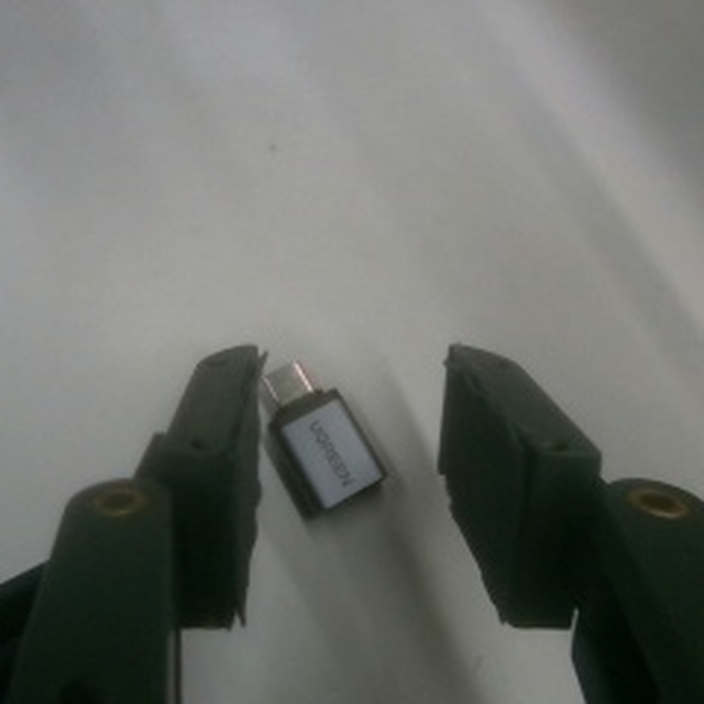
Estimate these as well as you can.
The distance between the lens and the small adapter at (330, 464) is 4.3 inches.
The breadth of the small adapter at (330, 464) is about 0.6 inches.
